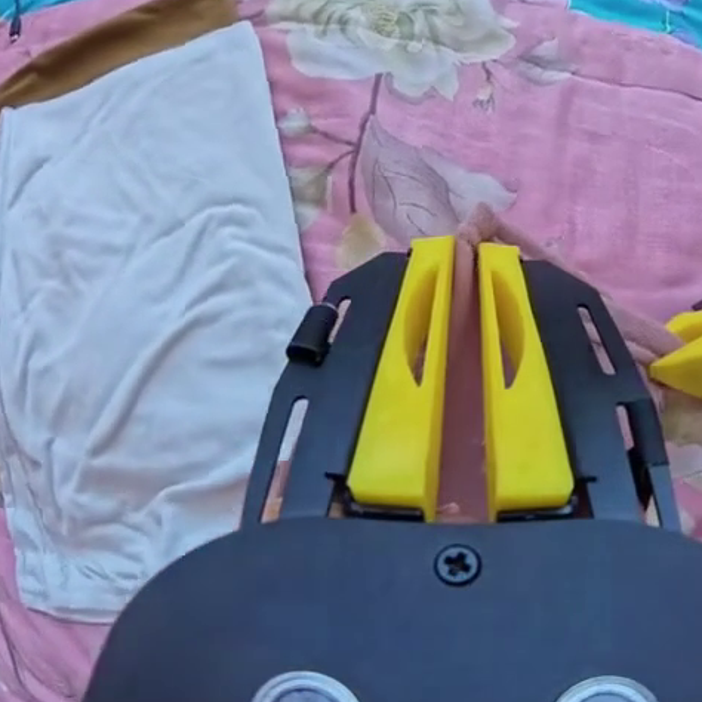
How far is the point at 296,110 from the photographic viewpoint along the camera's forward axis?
0.785 feet

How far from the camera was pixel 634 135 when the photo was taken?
0.203 meters

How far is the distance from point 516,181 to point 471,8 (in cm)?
15.9

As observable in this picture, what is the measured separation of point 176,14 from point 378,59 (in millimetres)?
179

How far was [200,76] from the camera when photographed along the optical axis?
9.70 inches

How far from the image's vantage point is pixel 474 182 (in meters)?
0.216

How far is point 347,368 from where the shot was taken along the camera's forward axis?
8.8 centimetres

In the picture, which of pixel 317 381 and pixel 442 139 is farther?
pixel 442 139

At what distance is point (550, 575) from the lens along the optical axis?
0.163ft

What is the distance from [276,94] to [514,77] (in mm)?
163

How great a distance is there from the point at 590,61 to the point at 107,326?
1.195 ft

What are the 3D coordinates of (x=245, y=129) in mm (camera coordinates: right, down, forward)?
(-73, -132, 239)

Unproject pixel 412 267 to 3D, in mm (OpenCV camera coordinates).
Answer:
(16, -21, 107)

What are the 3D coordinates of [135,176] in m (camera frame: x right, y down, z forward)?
(-0.144, -0.099, 0.242)

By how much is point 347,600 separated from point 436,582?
1.2cm

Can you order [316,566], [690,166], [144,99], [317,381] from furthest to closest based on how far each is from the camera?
[144,99] > [690,166] > [317,381] > [316,566]

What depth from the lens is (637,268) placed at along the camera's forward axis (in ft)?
0.644

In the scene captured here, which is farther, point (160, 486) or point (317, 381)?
point (160, 486)

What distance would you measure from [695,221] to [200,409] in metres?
0.308

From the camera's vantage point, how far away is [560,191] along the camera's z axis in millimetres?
208

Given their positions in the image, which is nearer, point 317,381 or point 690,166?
point 317,381

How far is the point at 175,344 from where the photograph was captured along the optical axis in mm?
226

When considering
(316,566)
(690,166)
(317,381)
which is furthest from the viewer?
(690,166)
